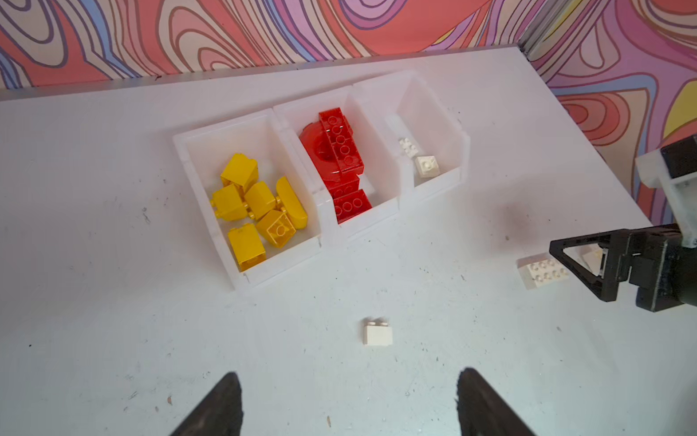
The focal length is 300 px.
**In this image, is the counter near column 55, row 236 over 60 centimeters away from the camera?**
No.

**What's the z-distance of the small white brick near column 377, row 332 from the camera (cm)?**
~35.6 centimeters.

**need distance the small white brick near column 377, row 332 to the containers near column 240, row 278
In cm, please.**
~16.9 centimeters.

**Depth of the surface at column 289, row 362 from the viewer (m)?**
~0.336 meters.

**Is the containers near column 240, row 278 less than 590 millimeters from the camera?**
Yes.

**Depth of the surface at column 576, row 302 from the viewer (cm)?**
~45.0 centimeters.

